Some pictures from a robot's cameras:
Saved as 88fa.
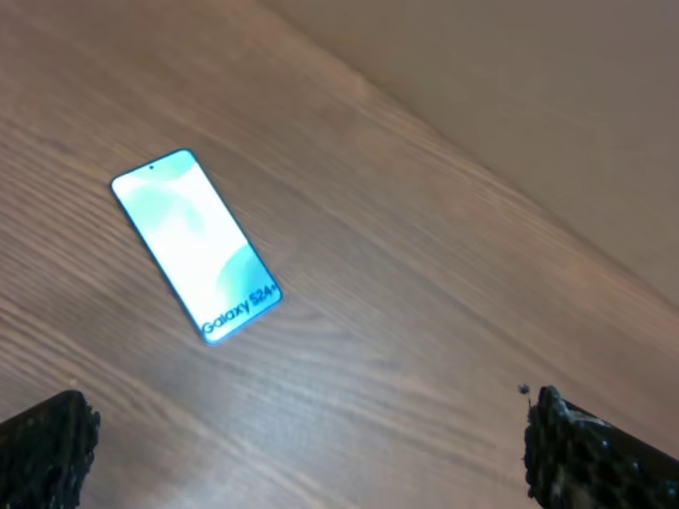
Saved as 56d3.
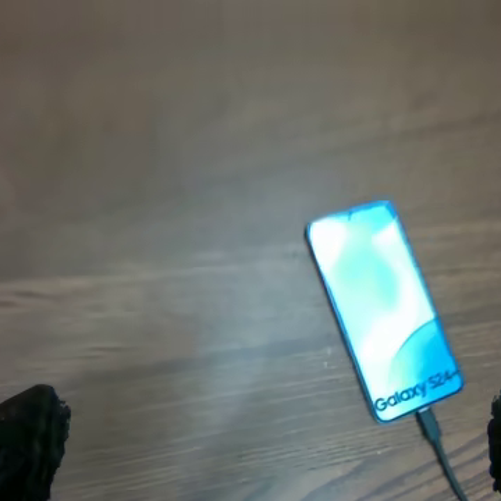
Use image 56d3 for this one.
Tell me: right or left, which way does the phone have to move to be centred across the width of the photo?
left

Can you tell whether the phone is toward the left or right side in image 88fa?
left

